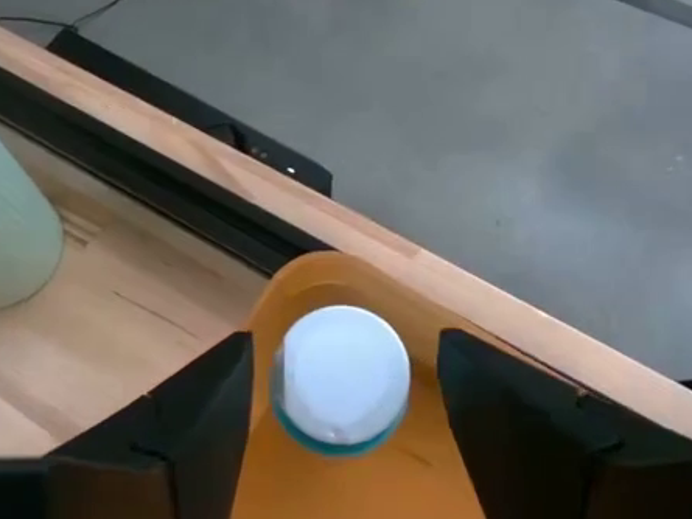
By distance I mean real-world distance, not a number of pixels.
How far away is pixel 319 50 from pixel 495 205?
1.818 feet

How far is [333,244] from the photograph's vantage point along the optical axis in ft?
0.696

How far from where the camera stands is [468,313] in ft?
0.670

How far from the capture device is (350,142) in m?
1.132

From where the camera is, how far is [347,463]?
0.188 m

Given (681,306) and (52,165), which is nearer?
(52,165)

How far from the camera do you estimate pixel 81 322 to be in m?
0.201

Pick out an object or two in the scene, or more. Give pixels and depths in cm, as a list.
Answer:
- teal bottle (339, 379): 9.5 cm

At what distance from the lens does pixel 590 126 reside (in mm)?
1150

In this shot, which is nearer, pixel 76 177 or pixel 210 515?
pixel 210 515

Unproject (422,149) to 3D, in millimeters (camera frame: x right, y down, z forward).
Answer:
(164, -240, 1128)

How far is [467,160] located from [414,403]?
99.1 centimetres

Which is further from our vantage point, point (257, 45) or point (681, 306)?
point (257, 45)

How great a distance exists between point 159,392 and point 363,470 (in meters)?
0.132

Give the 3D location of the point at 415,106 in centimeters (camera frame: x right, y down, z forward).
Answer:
(15.6, -34.6, 116.2)

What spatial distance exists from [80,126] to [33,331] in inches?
3.49

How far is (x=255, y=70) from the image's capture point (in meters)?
1.188

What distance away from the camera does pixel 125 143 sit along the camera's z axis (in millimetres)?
206
